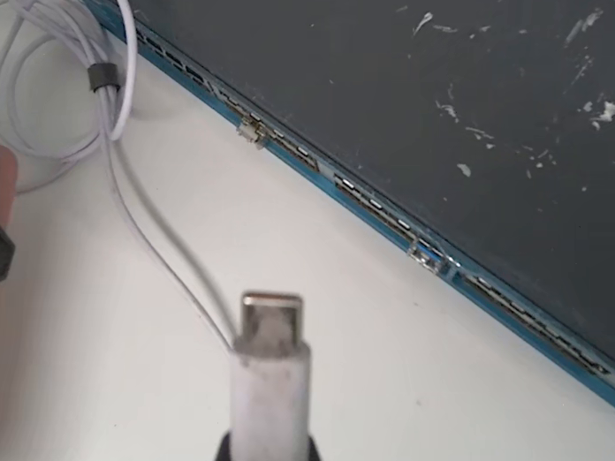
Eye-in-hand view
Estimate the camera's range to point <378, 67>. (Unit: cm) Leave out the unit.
25.7
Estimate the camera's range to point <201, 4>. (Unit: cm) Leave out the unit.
27.3
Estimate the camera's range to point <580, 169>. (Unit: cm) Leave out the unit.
23.9
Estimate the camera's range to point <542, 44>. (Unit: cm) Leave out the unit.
25.2
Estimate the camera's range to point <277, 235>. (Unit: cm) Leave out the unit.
29.1
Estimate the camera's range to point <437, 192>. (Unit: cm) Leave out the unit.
24.3
